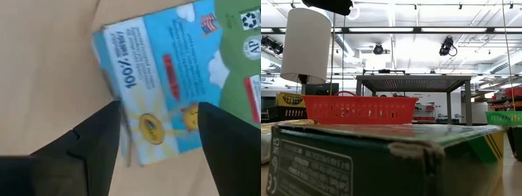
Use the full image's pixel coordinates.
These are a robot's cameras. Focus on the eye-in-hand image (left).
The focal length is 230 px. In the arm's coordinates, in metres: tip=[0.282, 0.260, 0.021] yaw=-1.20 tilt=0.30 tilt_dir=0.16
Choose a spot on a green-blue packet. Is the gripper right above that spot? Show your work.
Green-blue packet: at (216, 62)
Going straight down, the gripper lands at: (161, 107)
Offset right in the picture ~ 0.028 m
Offset up in the picture ~ 0.021 m
Picture right, in the arm's axes = (cos(yaw), sin(yaw)) = (cos(-1.20), sin(-1.20)) = (0.362, -0.932)
Picture up, in the arm's axes = (-sin(yaw), cos(yaw)) = (0.932, 0.362)
Move = offset right * picture right + offset up * picture up = 0.028 * (0.362, -0.932) + 0.021 * (0.932, 0.362) = (0.030, -0.018) m
Goal = tip + move = (0.282, 0.260) + (0.030, -0.018) = (0.312, 0.242) m
Distance to move = sqrt(0.030**2 + (-0.018)**2) = 0.035 m
Lined up (within 0.02 m)? 0.035 >= 0.02, so no
